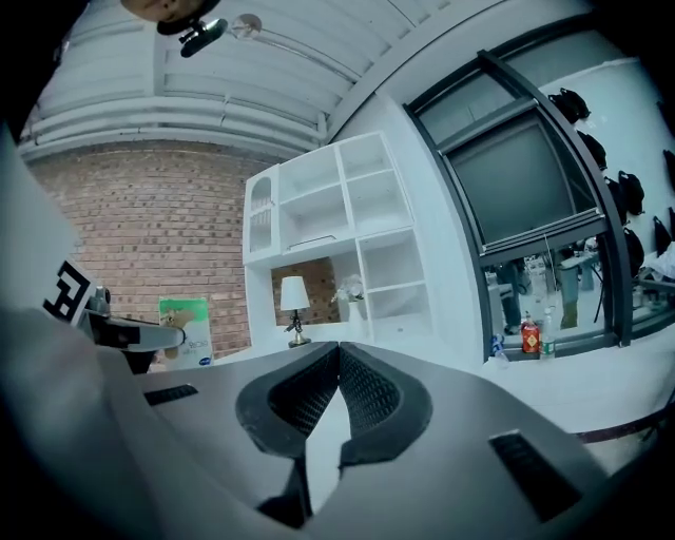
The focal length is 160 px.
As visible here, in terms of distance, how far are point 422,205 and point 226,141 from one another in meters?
1.842

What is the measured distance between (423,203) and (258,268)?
1.117m

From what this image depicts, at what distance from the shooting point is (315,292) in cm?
145.1

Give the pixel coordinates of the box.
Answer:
[187, 327]

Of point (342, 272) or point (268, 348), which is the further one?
point (342, 272)

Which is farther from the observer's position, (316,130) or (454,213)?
(316,130)

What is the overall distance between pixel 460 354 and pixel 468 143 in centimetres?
135.3

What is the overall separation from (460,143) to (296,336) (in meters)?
1.641

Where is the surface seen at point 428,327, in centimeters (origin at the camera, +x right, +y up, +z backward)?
(43.4, -29.9, -68.2)

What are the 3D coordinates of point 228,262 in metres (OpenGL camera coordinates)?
(-0.832, 0.025, -1.069)

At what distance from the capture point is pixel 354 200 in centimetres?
97.9

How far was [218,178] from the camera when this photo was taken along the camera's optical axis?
3.654ft

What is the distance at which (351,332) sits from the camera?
810 mm

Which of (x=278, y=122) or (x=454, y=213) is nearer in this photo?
(x=454, y=213)

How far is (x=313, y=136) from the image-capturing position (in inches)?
51.53

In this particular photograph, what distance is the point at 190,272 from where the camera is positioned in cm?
89.0

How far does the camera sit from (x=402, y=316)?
2.721 feet

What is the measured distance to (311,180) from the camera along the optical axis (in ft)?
3.716
